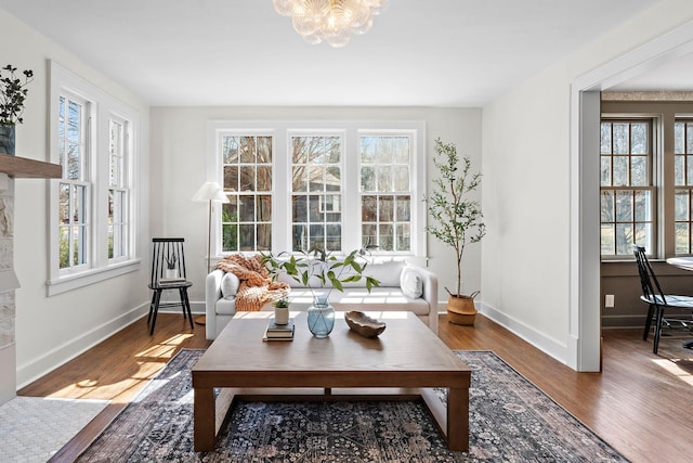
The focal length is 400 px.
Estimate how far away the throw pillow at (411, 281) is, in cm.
412.5
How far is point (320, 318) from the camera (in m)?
2.539
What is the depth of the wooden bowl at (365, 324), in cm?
259.4
